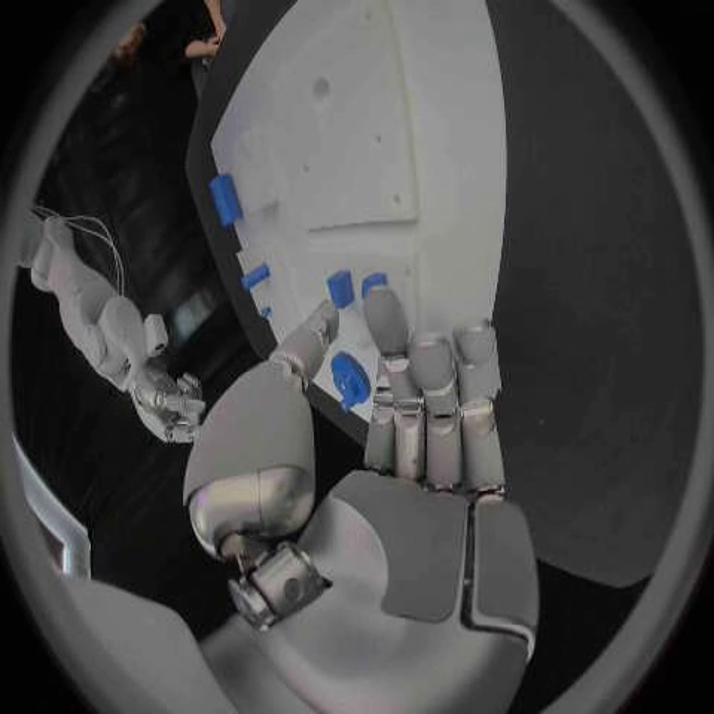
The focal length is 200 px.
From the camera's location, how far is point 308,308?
0.807 feet

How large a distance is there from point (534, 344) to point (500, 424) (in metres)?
0.072

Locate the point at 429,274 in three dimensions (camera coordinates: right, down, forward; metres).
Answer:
(0.043, -0.041, 0.120)

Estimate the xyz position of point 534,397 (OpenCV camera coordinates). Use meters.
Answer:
(0.124, 0.023, 0.112)

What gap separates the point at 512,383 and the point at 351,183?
0.154m

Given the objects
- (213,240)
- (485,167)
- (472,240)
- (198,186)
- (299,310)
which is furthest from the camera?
(213,240)

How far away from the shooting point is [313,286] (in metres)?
0.211

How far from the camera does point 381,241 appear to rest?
131 millimetres

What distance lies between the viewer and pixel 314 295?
219mm

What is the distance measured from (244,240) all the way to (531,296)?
36.6 centimetres

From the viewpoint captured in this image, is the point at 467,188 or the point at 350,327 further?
the point at 350,327

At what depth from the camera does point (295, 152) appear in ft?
0.423

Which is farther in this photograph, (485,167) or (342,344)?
(342,344)

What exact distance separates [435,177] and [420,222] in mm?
23

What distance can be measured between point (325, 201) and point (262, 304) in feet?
0.780

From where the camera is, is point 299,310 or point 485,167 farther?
point 299,310

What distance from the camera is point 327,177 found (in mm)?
122

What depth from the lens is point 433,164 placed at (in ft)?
0.272

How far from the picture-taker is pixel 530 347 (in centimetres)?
10.1

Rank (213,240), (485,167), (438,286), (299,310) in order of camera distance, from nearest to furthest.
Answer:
(485,167) < (438,286) < (299,310) < (213,240)

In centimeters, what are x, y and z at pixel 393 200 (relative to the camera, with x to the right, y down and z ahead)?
(1.9, -7.1, 10.2)

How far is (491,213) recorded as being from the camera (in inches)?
3.06

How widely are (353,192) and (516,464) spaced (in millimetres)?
229
